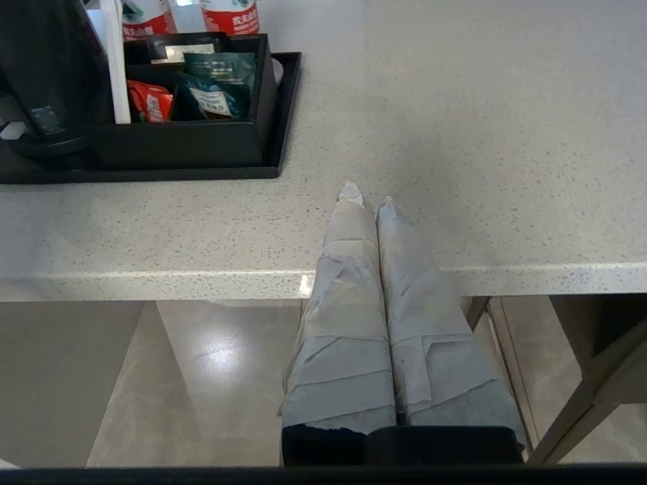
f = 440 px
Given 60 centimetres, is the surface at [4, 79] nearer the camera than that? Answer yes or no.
yes
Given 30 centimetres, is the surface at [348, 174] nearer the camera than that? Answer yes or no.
no
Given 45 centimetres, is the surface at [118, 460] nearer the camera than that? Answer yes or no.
no
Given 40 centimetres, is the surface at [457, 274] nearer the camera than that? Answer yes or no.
yes
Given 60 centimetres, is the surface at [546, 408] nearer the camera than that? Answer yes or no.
no
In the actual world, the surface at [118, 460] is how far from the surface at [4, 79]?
1022 millimetres
